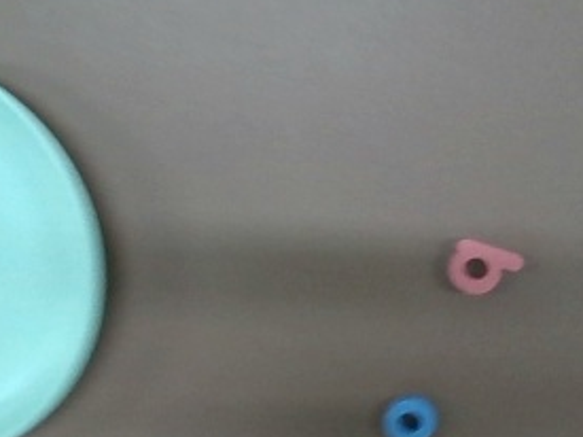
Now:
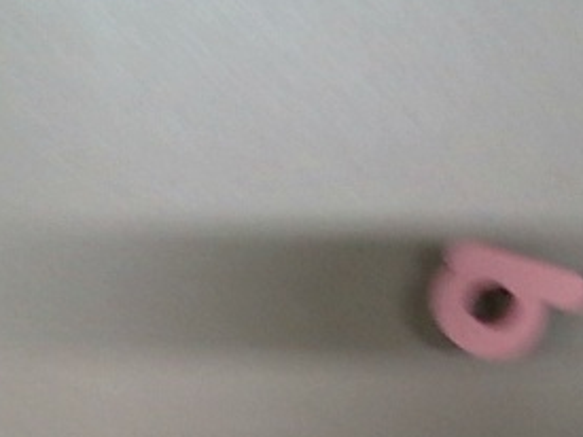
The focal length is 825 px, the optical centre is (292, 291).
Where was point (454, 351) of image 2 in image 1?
[457, 292]
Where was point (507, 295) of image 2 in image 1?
[484, 265]
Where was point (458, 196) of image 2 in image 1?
[461, 215]
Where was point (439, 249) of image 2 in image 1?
[451, 241]
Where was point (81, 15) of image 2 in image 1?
[282, 124]
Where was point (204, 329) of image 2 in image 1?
[333, 279]
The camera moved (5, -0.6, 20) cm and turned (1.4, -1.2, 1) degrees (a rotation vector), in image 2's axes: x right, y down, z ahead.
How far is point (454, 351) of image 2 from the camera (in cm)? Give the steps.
In image 1: (457, 292)
Lens distortion: small
Corrected for the turn = (457, 292) rotated by (-1.4, 1.2, -1) degrees = (475, 309)
Shift in y = 309 - 351 = -42 px
Pixels from centre = 309 - 291 = 18 px
Depth = (focal length * move down - pixels from centre * move ahead) / shift = (825 * (-0.6) - 18 * 20) / (-42) = (-495 - 360) / (-42) = -855 / (-42) = 20.4 cm
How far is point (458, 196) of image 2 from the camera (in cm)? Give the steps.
In image 1: (461, 215)
Lens distortion: small
Corrected for the turn = (461, 215) rotated by (-1.4, 1.2, -1) degrees = (478, 232)
Shift in y = 232 - 196 = 36 px
Pixels from centre = 232 - 291 = -59 px
Depth = (focal length * move down - pixels from centre * move ahead) / shift = (825 * (-0.6) - (-59) * 20) / 36 = (-495 - (-1180)) / 36 = 685 / 36 = 19.0 cm
